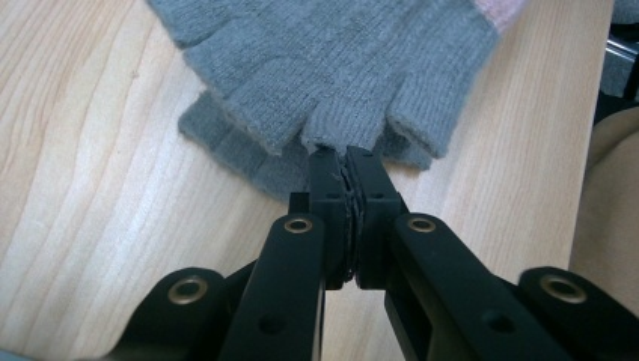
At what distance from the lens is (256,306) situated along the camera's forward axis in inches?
2.12

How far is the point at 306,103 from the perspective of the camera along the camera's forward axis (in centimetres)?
11.5

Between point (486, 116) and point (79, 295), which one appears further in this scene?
point (486, 116)

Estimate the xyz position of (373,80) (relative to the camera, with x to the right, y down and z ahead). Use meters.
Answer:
(0.020, -0.038, 0.124)

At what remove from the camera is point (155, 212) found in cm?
14.7

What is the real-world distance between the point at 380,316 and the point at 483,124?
0.368 feet

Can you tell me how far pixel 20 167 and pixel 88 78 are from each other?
5.1cm

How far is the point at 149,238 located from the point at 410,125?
0.394ft

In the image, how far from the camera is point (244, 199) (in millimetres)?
152

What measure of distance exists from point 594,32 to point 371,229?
216 millimetres

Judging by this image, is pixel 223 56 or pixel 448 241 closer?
pixel 448 241

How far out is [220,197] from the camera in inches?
5.97

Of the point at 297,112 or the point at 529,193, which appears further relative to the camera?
the point at 529,193

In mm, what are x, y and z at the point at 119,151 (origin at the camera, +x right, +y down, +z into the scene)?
(-94, -14, 153)

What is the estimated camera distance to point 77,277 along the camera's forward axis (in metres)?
0.14

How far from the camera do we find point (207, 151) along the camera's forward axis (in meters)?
0.16

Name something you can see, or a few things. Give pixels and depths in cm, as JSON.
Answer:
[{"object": "glove", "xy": [339, 68], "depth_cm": 12.4}]

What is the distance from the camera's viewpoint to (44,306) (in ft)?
0.44
